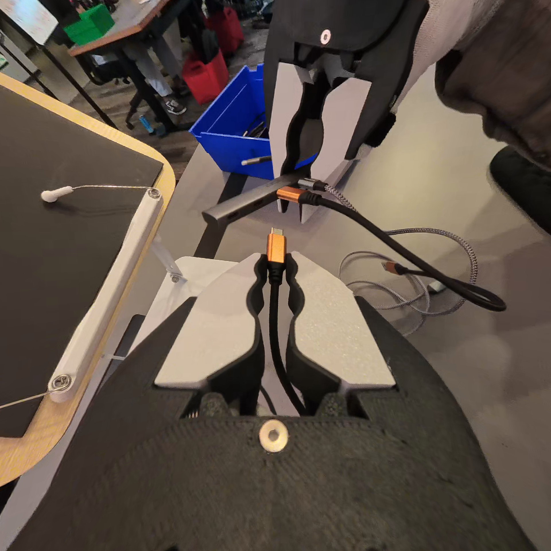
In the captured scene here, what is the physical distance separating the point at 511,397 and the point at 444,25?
314 mm

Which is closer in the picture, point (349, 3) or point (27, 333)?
point (349, 3)

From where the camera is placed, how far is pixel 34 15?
980 millimetres

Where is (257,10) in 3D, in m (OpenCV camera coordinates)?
(-0.228, -3.358, 2.933)

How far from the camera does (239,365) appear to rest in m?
0.068

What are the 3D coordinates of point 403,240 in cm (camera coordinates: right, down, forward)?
(18.5, -5.1, 33.5)

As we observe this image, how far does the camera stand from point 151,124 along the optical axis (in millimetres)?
2439

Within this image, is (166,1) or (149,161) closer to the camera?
(149,161)

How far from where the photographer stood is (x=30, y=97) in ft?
0.785

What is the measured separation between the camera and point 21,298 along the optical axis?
190 mm

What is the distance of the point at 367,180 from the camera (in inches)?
15.71

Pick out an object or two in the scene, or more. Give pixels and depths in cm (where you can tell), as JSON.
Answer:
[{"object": "blue bin", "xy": [232, 128], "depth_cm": 51.9}, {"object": "hub", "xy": [238, 202], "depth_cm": 15.2}, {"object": "black cable", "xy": [275, 328]}, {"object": "orange plug", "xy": [276, 247], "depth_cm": 13.2}, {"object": "grey table", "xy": [447, 373]}]

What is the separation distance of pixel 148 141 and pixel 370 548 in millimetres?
2968

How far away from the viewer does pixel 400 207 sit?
359 mm

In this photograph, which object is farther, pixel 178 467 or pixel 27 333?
pixel 27 333

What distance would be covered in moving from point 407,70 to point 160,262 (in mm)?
457

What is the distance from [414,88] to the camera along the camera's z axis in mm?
464

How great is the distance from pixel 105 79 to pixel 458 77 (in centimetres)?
315.7
